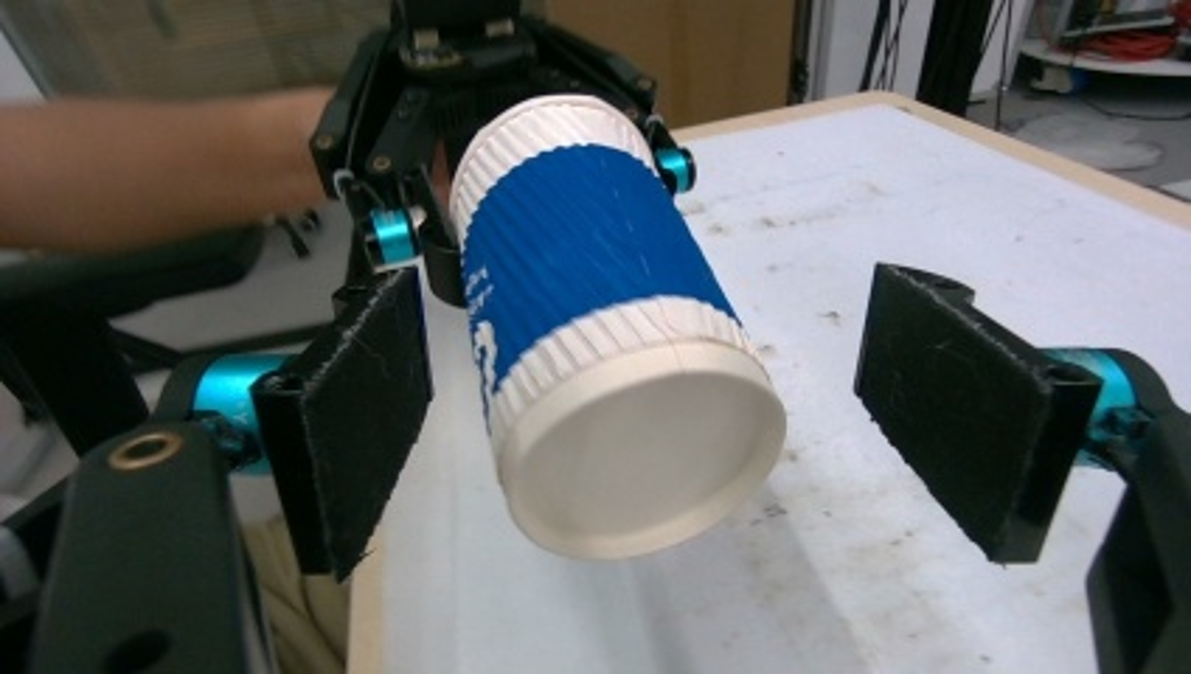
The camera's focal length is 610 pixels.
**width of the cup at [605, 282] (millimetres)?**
51 millimetres

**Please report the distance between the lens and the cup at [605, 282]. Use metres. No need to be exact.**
0.11 metres

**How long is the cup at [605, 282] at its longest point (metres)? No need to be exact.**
0.11 metres

